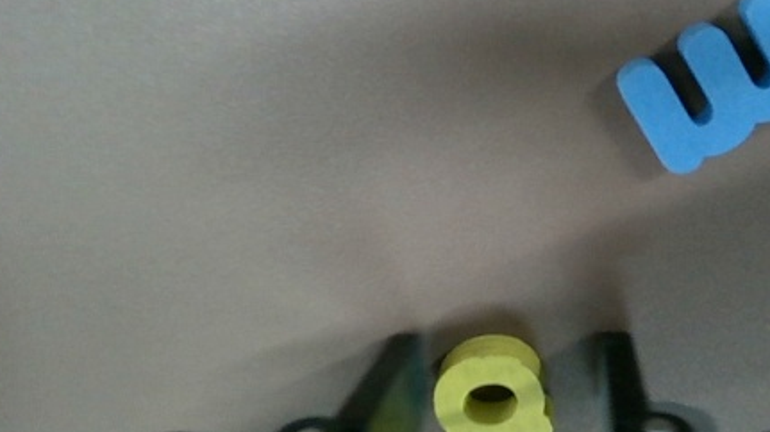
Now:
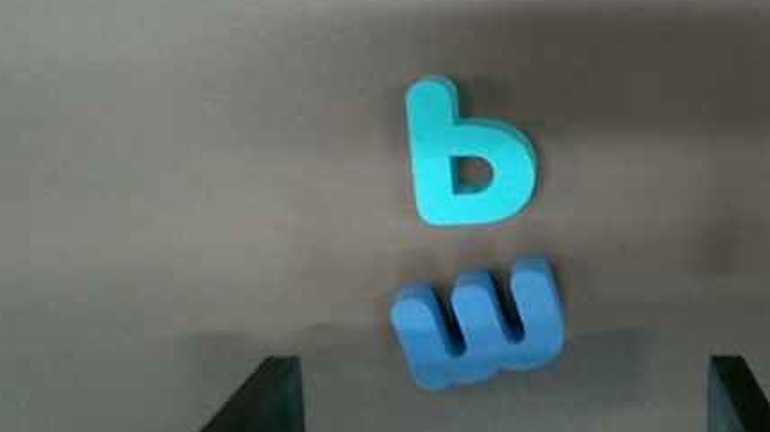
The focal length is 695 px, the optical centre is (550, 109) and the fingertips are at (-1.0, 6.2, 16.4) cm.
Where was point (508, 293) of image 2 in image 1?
[744, 32]
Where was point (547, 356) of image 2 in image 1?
out of view
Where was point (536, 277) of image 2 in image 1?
out of view
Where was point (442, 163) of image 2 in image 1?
out of view
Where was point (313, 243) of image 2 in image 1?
[506, 33]
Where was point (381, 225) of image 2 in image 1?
out of view
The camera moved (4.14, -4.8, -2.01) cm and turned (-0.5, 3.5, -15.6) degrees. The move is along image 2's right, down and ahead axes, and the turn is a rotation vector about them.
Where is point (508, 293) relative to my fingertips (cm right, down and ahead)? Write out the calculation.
In image 1: (744, 32)
Lens distortion: small
With the camera's turn undone = (744, 32) rotated by (0.5, -3.5, 15.6) degrees = (714, 76)
Disparity in y = 76 − 293 = -217 px
Pixels from centre = 76 − 109 = -33 px
Depth = (focal length × move down − pixels from centre × move ahead) ÷ disparity = (695 × (-4.8) − (-33) × (-2.01)) ÷ (-217) = (-3336 − 66.33) ÷ (-217) = -3402.33 ÷ (-217) = 15.7 cm
Right of the camera = (x − centre x) × depth ÷ focal length = (508 − 550) × 15.7 ÷ 695 = -0.9 cm
Down from the camera = (y − centre y) × depth ÷ focal length = (293 − 109) × 15.7 ÷ 695 = 4.2 cm
From the fingertips = (right, down, depth) − fingertips = (-0.9, 4.2, 15.7) − (-1.0, 6.2, 16.4) = (0.1, -2.0, -0.7) cm
Between the fingers? no
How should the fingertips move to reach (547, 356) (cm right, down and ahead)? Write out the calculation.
In image 1: out of view, so can't triangulate
Estimated depth ≈ 15.8 cm
Right of the camera = (x − centre x) × depth ÷ focal length = (547 − 550) × 15.8 ÷ 695 = -0.1 cm
Down from the camera = (y − centre y) × depth ÷ focal length = (356 − 109) × 15.8 ÷ 695 = 5.6 cm
From the fingertips = (right, down, depth) − fingertips = (-0.1, 5.6, 15.8) − (-1.0, 6.2, 16.4) = (0.9, -0.6, -0.6) cm
Between the fingers? yes
